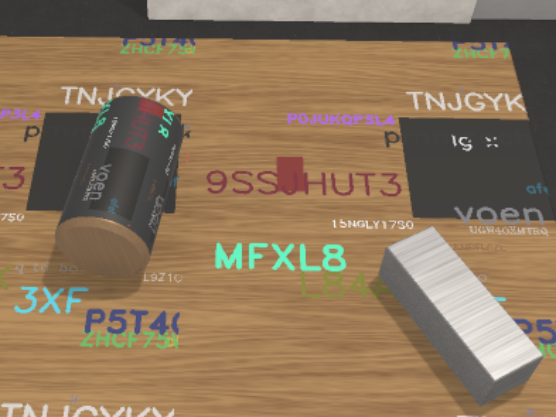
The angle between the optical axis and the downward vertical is 38°.
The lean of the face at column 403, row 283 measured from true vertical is 1°.
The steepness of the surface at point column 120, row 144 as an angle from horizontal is 1°.
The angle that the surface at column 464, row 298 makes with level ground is 0°.
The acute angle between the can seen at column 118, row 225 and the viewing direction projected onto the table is 3°.
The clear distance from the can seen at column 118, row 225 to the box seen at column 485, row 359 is 15.5 cm.
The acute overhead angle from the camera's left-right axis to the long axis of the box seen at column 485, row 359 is 59°.
